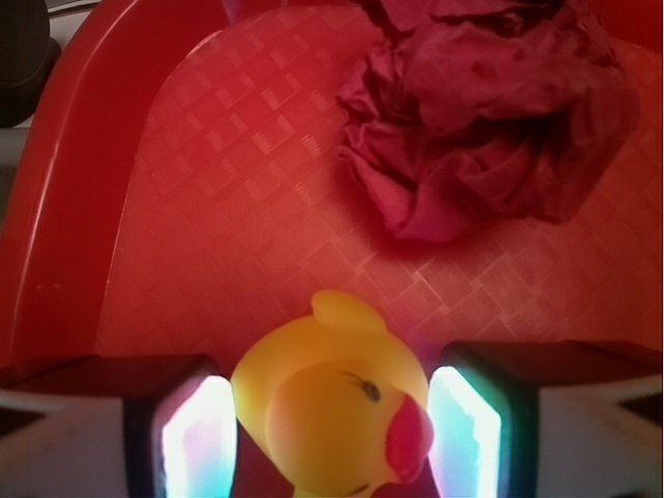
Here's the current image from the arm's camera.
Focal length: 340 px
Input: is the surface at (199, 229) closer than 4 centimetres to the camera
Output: no
